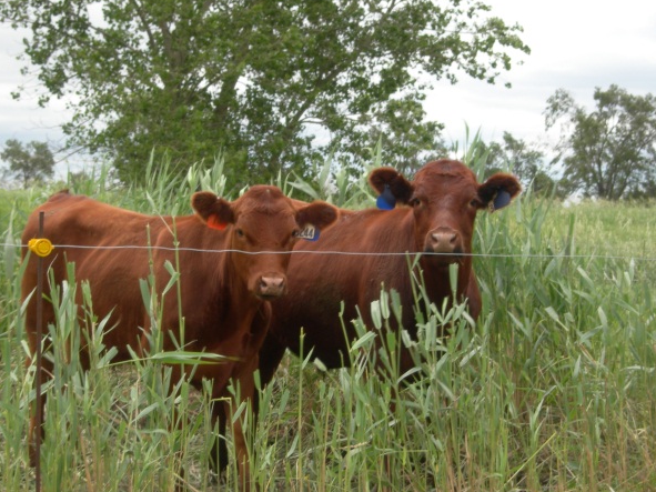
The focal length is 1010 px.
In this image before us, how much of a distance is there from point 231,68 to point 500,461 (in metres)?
17.6

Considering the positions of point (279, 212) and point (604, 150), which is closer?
point (279, 212)

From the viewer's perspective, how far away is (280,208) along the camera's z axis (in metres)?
5.41

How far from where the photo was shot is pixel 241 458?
5.43 metres

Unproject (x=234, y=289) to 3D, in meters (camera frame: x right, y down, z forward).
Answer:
(-0.51, 0.24, 5.50)

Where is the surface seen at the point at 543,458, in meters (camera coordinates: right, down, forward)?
(1.21, 1.20, 5.71)

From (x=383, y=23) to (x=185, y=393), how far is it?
833 inches

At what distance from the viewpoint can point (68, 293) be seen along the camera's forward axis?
4.13 m

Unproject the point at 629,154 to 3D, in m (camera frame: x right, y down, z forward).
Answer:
(15.30, -4.62, 51.16)

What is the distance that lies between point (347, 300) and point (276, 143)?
1645 centimetres

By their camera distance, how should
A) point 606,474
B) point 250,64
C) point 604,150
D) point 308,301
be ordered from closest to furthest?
point 606,474 < point 308,301 < point 250,64 < point 604,150

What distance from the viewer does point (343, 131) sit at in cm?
2384

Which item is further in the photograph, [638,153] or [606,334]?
[638,153]

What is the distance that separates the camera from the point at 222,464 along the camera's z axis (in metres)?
5.99

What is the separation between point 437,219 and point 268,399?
160cm

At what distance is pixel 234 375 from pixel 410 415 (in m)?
1.02

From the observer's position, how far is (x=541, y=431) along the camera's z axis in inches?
222

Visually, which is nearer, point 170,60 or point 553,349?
point 553,349

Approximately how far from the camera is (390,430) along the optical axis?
188 inches

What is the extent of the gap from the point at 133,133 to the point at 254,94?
9.97ft

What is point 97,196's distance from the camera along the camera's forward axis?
8.22 meters

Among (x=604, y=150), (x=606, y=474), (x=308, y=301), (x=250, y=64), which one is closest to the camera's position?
(x=606, y=474)

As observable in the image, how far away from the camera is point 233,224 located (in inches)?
218
